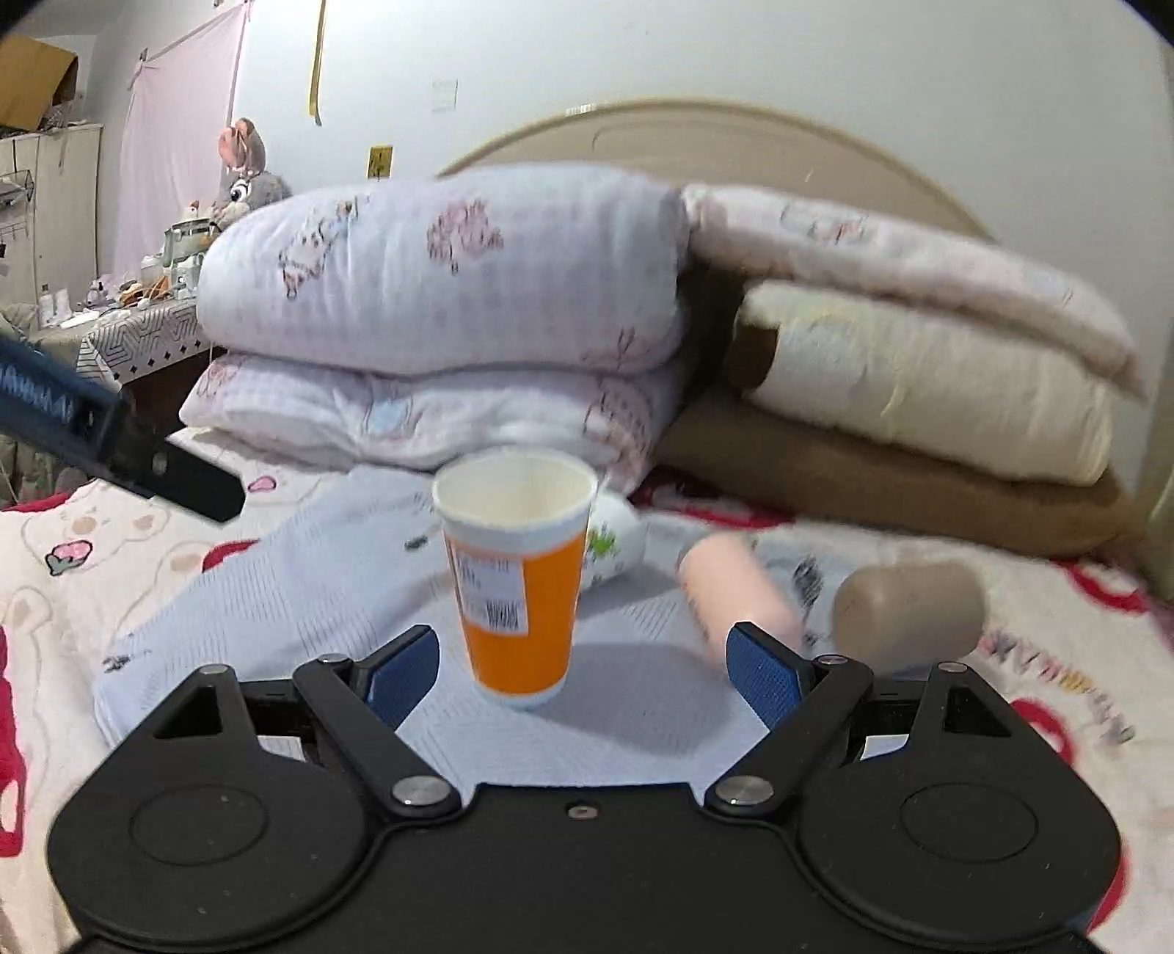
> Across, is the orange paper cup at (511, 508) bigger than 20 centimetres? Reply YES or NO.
NO
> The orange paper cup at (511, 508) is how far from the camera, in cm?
30.4 centimetres
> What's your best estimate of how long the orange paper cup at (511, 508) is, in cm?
14.4 centimetres
